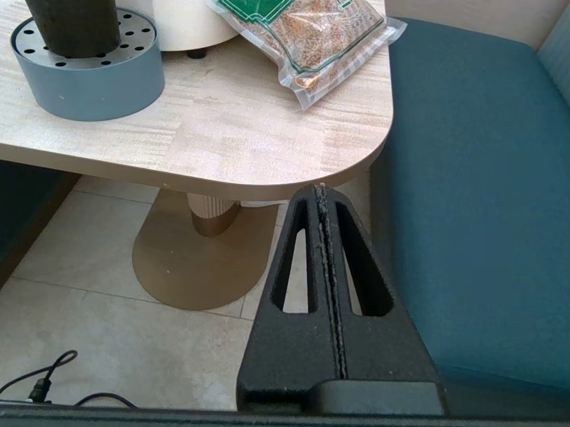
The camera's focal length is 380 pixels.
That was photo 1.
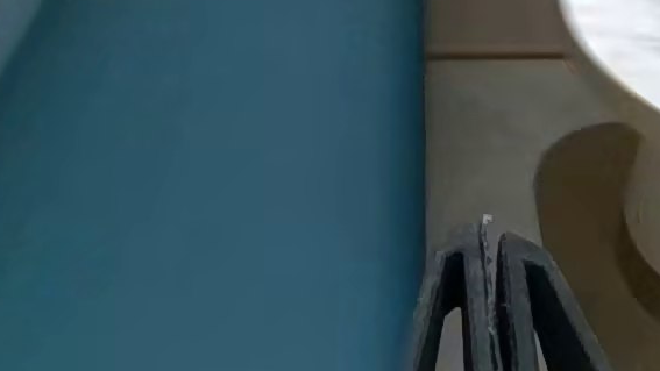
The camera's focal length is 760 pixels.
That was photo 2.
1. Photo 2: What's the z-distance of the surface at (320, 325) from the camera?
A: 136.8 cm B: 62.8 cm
B
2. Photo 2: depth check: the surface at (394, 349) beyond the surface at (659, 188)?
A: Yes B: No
B
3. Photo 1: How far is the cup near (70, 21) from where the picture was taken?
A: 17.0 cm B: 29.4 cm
B
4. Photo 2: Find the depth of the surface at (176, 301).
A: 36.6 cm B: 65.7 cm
B
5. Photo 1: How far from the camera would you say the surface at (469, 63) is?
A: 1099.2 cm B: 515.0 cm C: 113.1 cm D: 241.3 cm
C
